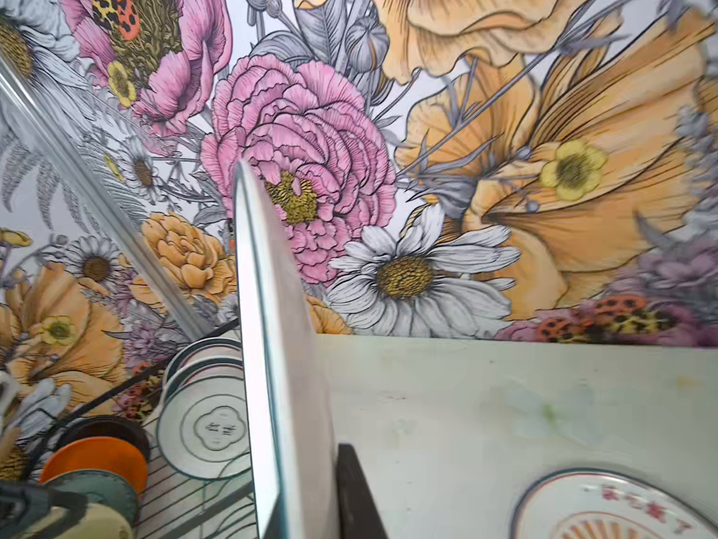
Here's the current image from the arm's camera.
Please give distance of the point at 345,60 from the point at 585,497. In meters, please. Number only. 0.522
Give the depth of the point at 353,29 relative to the camera. In meters, please. Number only. 0.372
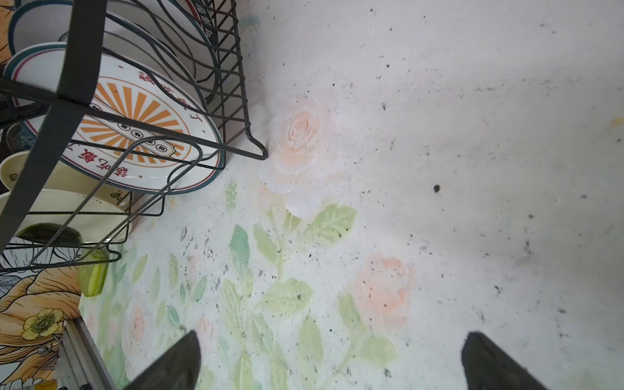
Please give distance of the point at 567,140 from the point at 589,294. In meters, please. Number only. 0.070
Give the depth of the point at 276,71 relative to the camera. In meters, please. Number only. 0.295
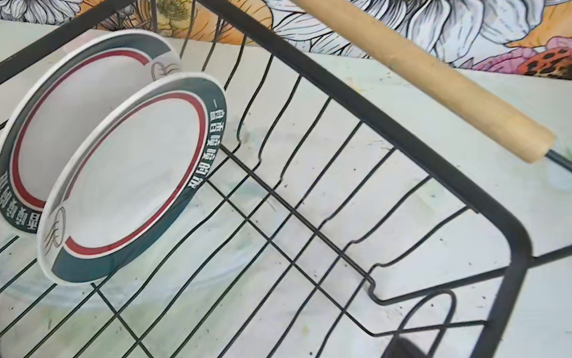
Please give distance of the point at 90,154 from the point at 548,343. In meters, please. Number only. 0.417
Give the depth of the point at 55,288 relative to the camera. In meters, please. Number only. 0.310
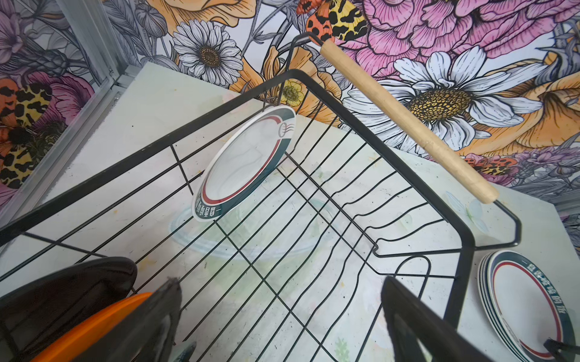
Please give distance of the point at 317,36 from the point at 70,39. In meters, please. Number only. 0.405
Give the depth of the point at 57,120 relative to the camera. In meters, please. Number only. 0.344
